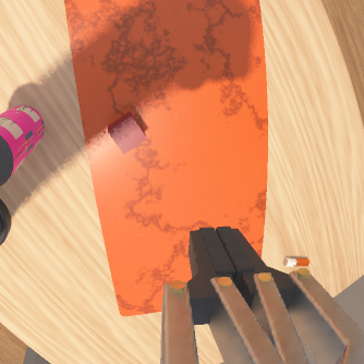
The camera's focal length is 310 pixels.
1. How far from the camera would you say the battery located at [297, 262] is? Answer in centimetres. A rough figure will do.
49 centimetres
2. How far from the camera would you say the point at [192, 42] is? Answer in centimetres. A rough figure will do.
34 centimetres
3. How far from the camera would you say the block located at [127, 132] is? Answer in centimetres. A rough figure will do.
33 centimetres
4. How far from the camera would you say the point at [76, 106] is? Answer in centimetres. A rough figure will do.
33 centimetres
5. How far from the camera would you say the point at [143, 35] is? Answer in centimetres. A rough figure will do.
32 centimetres
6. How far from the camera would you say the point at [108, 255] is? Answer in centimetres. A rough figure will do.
42 centimetres
